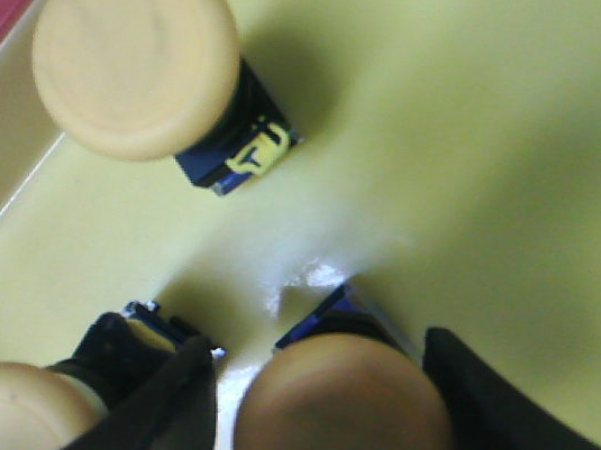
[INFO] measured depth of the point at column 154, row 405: 8.5 cm.
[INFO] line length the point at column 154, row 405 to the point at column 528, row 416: 5.5 cm.
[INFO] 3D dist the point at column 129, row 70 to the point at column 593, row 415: 15.1 cm.
